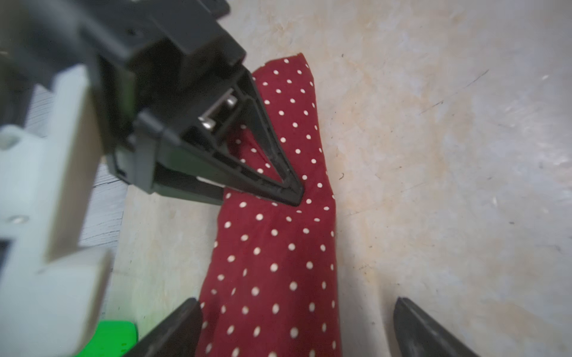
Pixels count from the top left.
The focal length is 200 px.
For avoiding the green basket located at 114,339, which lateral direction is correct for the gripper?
Right.
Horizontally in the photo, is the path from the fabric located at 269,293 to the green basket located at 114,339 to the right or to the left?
Left.
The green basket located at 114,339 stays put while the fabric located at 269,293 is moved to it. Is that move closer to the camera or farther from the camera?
Farther.
